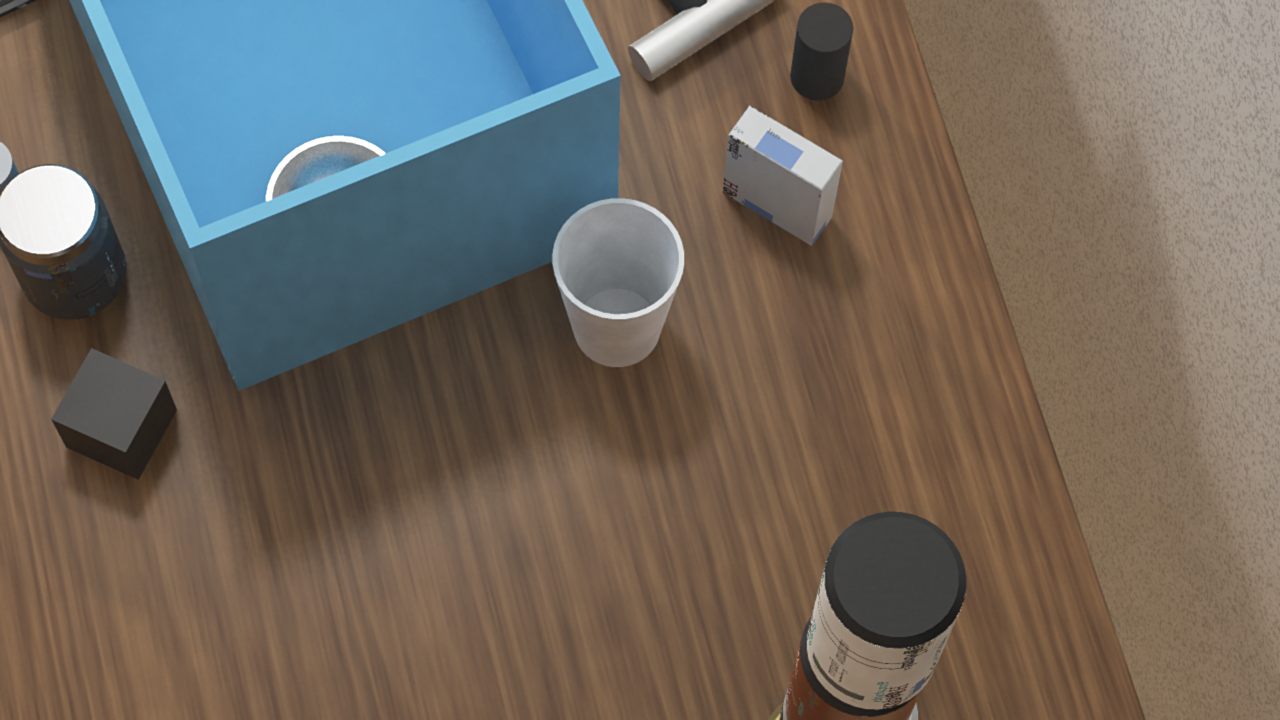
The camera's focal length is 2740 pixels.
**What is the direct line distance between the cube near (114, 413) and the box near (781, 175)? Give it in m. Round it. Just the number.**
0.4

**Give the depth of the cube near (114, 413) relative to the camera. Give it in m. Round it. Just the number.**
1.7

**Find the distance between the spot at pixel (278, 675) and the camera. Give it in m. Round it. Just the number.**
1.6

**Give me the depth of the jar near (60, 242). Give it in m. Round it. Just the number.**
1.6

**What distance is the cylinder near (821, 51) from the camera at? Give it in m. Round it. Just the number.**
1.7

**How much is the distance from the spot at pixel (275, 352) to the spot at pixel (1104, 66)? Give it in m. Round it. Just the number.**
0.6

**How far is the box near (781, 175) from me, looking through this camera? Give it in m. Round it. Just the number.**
1.7

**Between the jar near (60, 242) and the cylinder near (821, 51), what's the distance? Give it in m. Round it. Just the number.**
0.5

